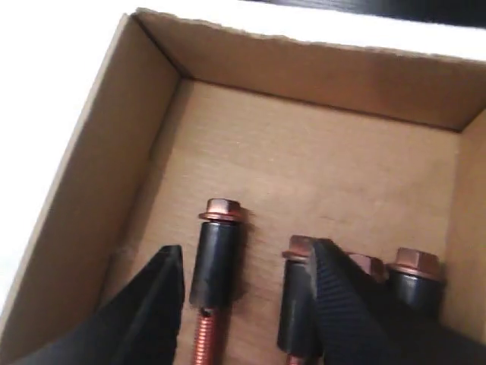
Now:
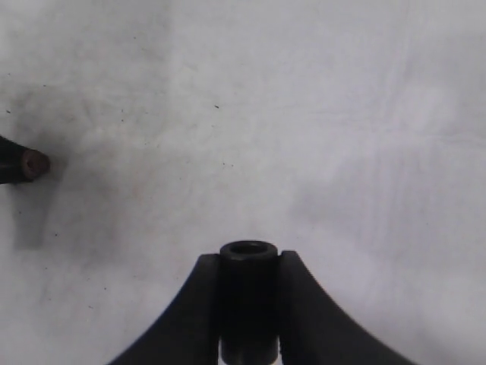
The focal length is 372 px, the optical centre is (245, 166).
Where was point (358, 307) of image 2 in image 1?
out of view
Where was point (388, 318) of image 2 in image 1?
out of view
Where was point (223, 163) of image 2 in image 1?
out of view
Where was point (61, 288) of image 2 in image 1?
out of view
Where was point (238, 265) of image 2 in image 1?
moved
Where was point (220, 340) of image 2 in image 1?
on the gripper
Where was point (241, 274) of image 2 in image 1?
moved
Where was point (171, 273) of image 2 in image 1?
out of view
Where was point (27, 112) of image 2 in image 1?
out of view
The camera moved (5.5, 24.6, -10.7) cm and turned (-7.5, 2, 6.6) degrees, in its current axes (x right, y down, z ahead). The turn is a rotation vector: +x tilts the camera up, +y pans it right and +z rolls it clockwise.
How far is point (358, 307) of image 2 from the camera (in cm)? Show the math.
Match in image 1: out of view, so can't triangulate
Estimated depth ≈ 21.7 cm
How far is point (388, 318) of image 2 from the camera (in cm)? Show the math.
Match in image 1: out of view, so can't triangulate
Estimated depth ≈ 21.3 cm
